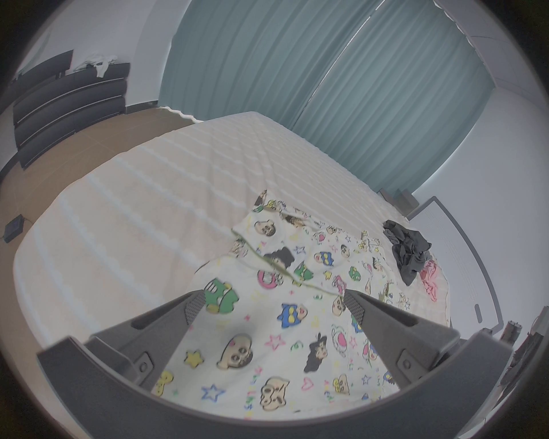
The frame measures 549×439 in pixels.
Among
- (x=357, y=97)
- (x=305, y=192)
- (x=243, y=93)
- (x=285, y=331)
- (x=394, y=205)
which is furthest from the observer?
(x=394, y=205)

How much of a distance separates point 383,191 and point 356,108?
1049 millimetres

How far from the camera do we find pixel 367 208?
78.1cm

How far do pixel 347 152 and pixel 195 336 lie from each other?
1707mm

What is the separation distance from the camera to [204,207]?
268mm

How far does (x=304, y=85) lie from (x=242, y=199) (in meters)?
1.387

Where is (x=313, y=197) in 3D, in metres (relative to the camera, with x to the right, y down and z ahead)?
(0.138, -0.079, 0.512)

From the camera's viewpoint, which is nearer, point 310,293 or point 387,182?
point 310,293

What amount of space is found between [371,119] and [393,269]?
1366mm

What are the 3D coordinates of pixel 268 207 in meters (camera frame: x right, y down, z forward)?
(-0.015, -0.028, 0.333)

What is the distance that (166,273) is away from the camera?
0.550 feet

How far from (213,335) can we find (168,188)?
0.269 metres

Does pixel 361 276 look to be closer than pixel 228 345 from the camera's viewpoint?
No

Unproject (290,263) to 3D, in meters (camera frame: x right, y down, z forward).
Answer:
(0.028, 0.078, 0.257)

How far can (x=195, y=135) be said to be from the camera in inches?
16.49

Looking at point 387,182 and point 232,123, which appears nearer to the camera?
point 232,123

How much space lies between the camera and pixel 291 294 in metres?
0.224

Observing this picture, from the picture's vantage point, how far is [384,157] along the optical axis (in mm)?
1287

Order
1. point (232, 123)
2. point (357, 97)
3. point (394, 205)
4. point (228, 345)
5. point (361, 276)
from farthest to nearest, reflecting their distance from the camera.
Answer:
point (394, 205)
point (357, 97)
point (232, 123)
point (361, 276)
point (228, 345)

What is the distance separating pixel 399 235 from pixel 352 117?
115.0 cm

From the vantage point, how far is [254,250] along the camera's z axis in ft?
0.833

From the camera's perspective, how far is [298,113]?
120.7 centimetres

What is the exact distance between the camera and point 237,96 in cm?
119.8
